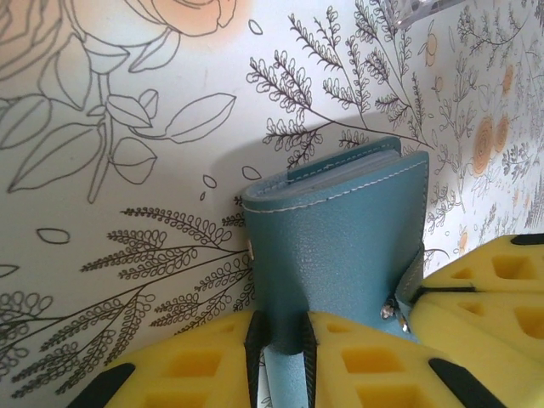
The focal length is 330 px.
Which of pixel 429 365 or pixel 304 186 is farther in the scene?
pixel 304 186

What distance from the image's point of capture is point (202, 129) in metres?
0.079

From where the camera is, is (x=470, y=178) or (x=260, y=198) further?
(x=470, y=178)

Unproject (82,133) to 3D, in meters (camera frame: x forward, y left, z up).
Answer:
(0.062, 0.036, 0.013)

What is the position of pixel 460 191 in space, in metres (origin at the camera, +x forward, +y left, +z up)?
(0.208, -0.117, 0.008)

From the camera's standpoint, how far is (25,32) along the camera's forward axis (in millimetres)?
53

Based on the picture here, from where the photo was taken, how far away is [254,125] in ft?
0.291

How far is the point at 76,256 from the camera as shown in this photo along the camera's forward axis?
2.55 inches

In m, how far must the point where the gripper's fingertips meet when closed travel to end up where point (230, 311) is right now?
0.015

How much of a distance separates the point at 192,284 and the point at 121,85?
49mm

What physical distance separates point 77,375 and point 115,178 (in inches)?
1.66

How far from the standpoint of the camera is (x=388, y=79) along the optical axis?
129 mm

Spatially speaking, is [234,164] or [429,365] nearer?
[429,365]

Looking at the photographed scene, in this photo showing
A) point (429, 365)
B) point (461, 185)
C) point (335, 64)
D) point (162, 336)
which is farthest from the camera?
point (461, 185)

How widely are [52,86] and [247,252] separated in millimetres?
60

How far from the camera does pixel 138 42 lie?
0.065 m

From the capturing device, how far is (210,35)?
0.247ft

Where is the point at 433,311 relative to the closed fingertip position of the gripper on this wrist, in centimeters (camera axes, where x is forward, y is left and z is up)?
(0.2, -4.4, 0.3)

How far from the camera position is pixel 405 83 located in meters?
0.138

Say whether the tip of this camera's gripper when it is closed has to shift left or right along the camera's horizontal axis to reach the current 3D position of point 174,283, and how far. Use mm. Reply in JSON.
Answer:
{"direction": "left", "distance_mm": 26}

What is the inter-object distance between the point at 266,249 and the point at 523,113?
30.4 cm

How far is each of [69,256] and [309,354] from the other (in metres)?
0.057

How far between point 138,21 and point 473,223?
0.251 metres

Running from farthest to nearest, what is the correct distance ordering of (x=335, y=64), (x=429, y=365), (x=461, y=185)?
(x=461, y=185) → (x=335, y=64) → (x=429, y=365)

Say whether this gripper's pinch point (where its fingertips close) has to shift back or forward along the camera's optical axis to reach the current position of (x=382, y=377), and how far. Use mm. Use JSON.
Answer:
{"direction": "back", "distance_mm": 37}

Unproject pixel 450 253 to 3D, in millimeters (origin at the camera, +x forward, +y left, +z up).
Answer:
(217, -116, -32)

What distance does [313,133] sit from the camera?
0.344 feet
